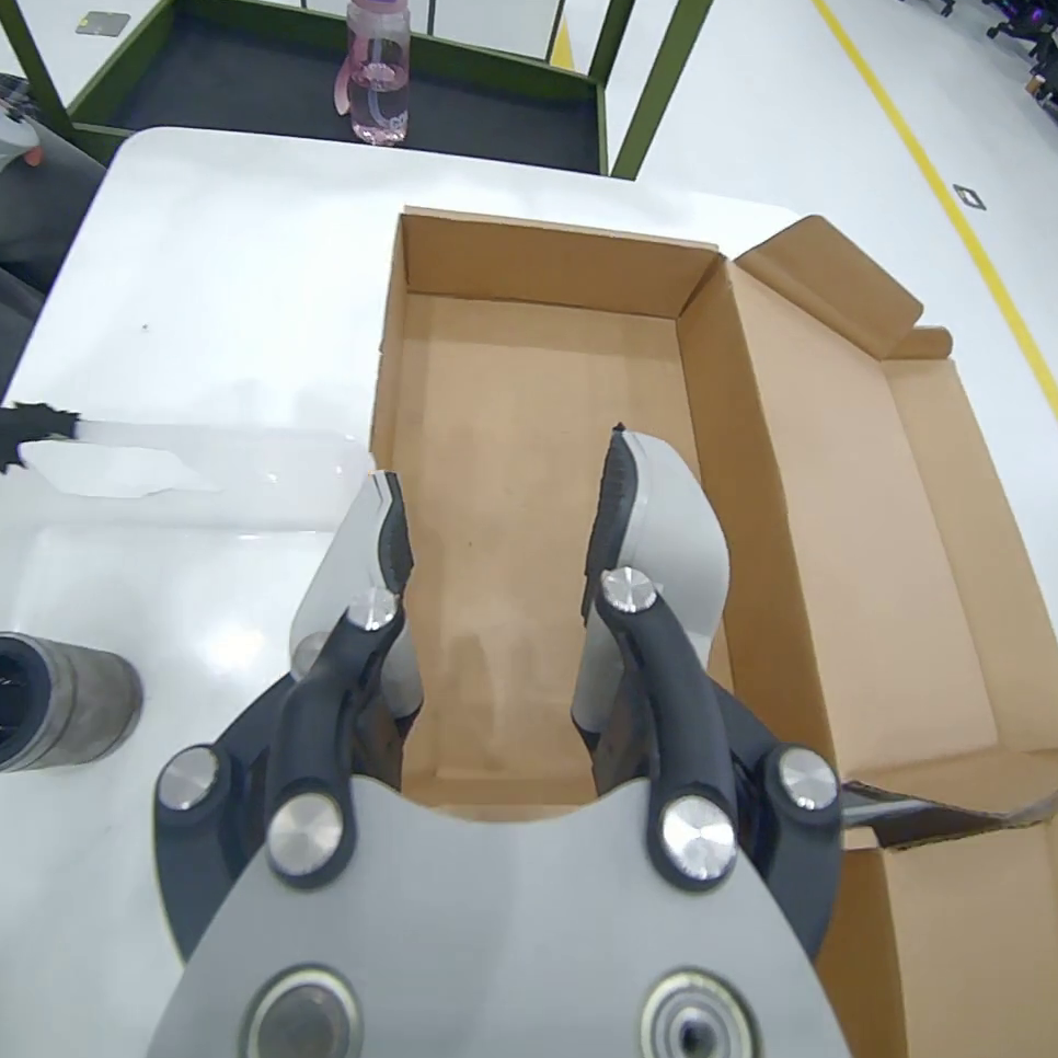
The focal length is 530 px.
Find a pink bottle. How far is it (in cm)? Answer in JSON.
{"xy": [374, 48], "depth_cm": 61.6}
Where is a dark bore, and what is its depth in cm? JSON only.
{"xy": [34, 701], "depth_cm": 18.7}
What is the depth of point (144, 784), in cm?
23.9
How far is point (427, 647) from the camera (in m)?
0.280
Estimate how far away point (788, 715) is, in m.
0.253
